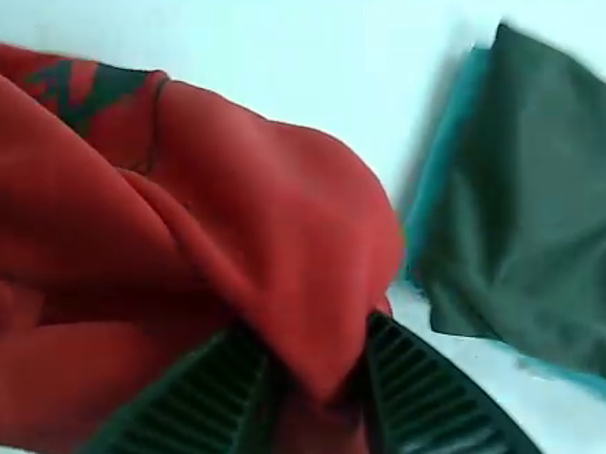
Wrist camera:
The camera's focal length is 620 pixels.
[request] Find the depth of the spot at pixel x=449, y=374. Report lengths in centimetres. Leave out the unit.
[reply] 10.3
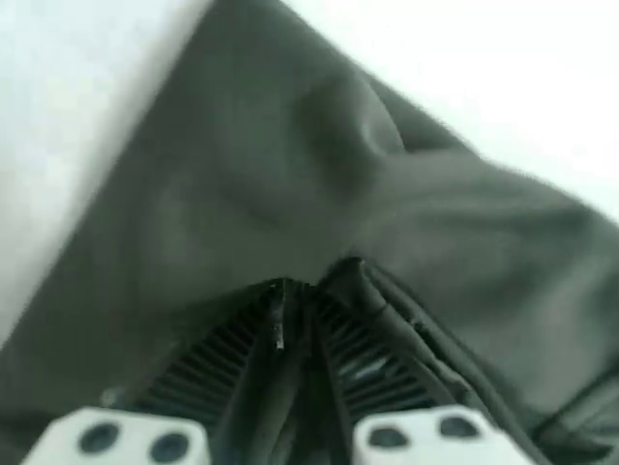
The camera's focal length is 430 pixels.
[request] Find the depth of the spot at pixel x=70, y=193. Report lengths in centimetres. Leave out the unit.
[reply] 13.4
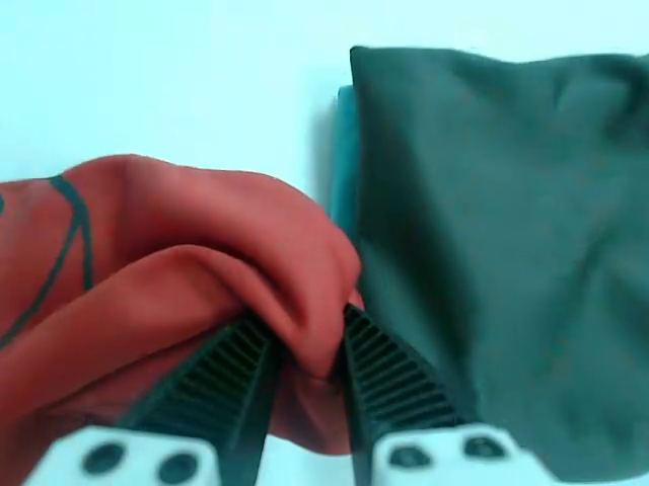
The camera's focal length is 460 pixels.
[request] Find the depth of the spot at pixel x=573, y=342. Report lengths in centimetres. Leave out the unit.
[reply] 14.0
